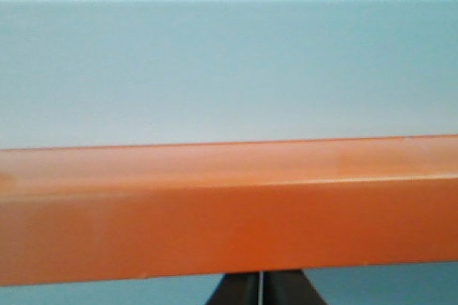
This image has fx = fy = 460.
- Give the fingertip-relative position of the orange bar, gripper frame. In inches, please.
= 0.1 right, then 1.1 up, then 0.6 back
